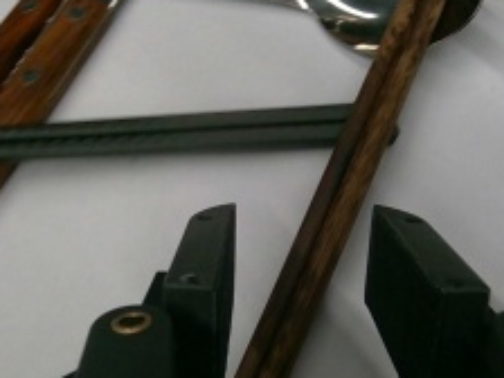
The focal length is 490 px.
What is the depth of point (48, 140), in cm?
13.9
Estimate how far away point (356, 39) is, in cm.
15.3
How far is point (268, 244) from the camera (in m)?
0.133
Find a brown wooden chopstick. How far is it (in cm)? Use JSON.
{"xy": [262, 374], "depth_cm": 11.4}
